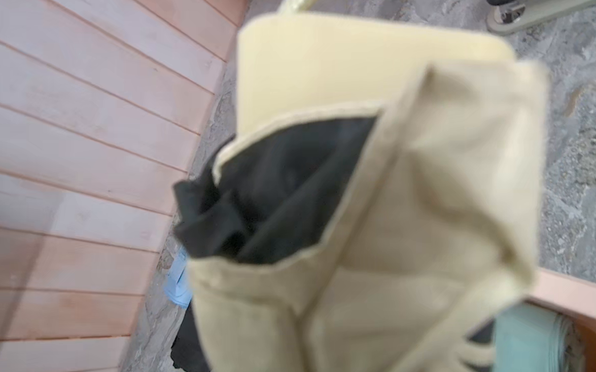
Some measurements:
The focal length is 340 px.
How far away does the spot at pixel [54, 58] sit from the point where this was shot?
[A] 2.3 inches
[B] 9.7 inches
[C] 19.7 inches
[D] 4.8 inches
C
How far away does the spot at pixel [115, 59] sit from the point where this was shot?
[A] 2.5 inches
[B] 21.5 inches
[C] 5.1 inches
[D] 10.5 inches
B
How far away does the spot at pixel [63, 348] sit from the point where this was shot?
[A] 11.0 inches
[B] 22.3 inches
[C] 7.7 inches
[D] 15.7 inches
B
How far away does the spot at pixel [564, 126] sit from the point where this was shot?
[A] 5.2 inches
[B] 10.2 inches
B
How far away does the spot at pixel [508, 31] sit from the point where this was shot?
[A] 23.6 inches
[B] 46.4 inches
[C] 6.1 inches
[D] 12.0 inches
D
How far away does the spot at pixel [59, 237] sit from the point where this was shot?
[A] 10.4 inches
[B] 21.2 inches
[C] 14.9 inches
B
